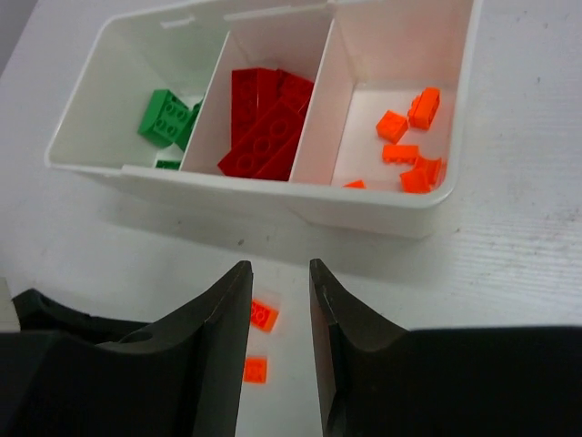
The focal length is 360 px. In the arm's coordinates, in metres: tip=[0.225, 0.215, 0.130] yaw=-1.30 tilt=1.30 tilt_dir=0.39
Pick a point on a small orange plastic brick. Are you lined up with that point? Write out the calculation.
Small orange plastic brick: at (393, 127)
Going straight down, the gripper lands at: (351, 306)
Error right in the image ≈ 0.045 m
Error up in the image ≈ 0.115 m
Image right, in the arm's axes = (cos(yaw), sin(yaw)) = (cos(-1.30), sin(-1.30)) = (0.267, -0.964)
Image up, in the arm's axes = (-sin(yaw), cos(yaw)) = (0.964, 0.267)
Move = error right * image right + error up * image up = 0.045 * (0.267, -0.964) + 0.115 * (0.964, 0.267) = (0.123, -0.013) m
Target = tip + move = (0.225, 0.215) + (0.123, -0.013) = (0.348, 0.202) m
Length of the move = sqrt(0.123^2 + (-0.013)^2) = 0.124 m
Lined up (within 0.02 m)? 0.124 >= 0.02, so no
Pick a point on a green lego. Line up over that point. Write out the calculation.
Green lego: at (166, 117)
Going straight down, the gripper lands at: (351, 306)
Error right in the image ≈ -0.146 m
Error up in the image ≈ 0.172 m
Image right, in the arm's axes = (cos(yaw), sin(yaw)) = (cos(-1.30), sin(-1.30)) = (0.267, -0.964)
Image up, in the arm's axes = (-sin(yaw), cos(yaw)) = (0.964, 0.267)
Move = error right * image right + error up * image up = -0.146 * (0.267, -0.964) + 0.172 * (0.964, 0.267) = (0.127, 0.187) m
Target = tip + move = (0.225, 0.215) + (0.127, 0.187) = (0.352, 0.402) m
Length of the move = sqrt(0.127^2 + 0.187^2) = 0.226 m
Already lined up (within 0.02 m)? 0.226 >= 0.02, so no
